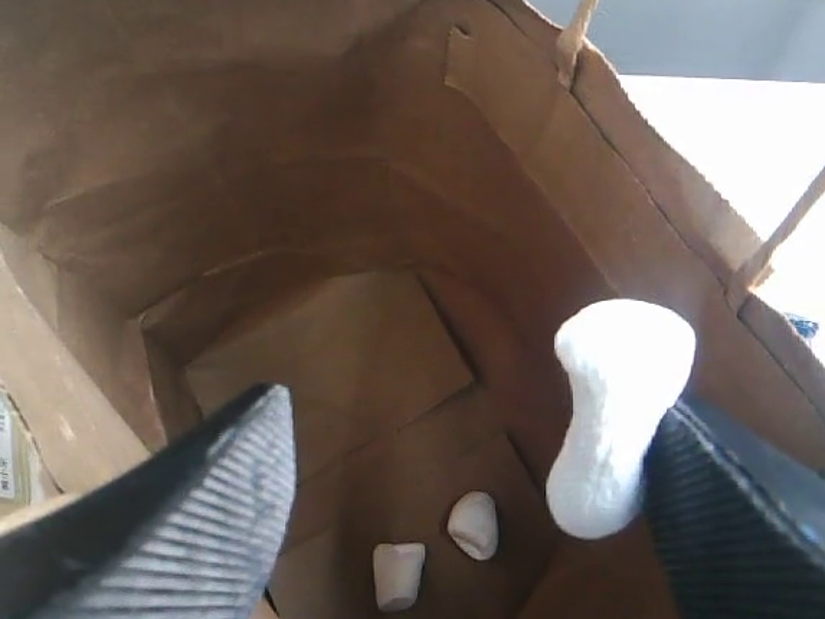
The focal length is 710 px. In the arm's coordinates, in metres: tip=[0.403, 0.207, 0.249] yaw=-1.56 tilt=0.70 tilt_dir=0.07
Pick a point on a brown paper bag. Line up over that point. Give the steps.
Brown paper bag: pixel (290, 131)
Spot straight below the gripper: (473, 508)
Gap right in the image ≈ -0.072 m
Gap up in the image ≈ 0.133 m
Image right, in the arm's axes = (cos(yaw), sin(yaw)) = (cos(-1.56), sin(-1.56)) = (0.011, -1.000)
Image up, in the arm's axes = (-sin(yaw), cos(yaw)) = (1.000, 0.011)
Move = gap right · image right + gap up · image up = -0.072 · (0.011, -1.000) + 0.133 · (1.000, 0.011) = (0.132, 0.073) m
Target = tip + move = (0.403, 0.207) + (0.132, 0.073) = (0.535, 0.280) m
Length of the move = √(0.132² + 0.073²) = 0.151 m
Lined up before moving (within 0.02 m)? 0.151 ≥ 0.02, so no
